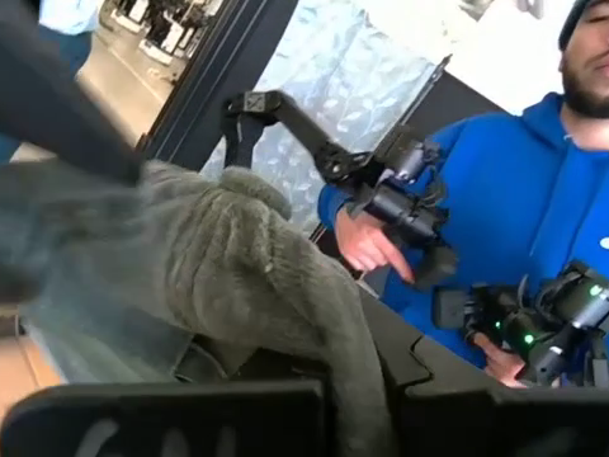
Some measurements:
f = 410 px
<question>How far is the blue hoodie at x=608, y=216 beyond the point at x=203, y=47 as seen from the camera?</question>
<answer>8.2 inches.</answer>
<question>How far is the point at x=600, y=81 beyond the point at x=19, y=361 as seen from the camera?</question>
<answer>6.5 inches.</answer>
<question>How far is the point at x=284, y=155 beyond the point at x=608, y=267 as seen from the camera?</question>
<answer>70.2 inches.</answer>
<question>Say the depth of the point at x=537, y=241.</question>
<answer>26.1 inches.</answer>
